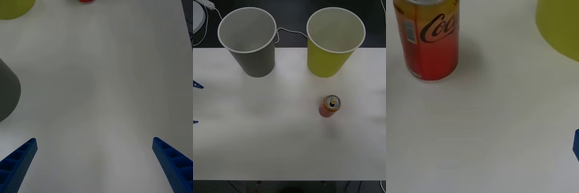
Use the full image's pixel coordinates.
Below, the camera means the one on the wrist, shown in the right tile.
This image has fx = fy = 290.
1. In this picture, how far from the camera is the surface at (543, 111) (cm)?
34.5
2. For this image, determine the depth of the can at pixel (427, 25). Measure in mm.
267
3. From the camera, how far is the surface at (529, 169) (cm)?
30.8
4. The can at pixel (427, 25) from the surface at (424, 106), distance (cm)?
10.2
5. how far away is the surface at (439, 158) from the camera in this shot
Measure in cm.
30.4
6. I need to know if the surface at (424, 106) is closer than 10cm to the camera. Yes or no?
No
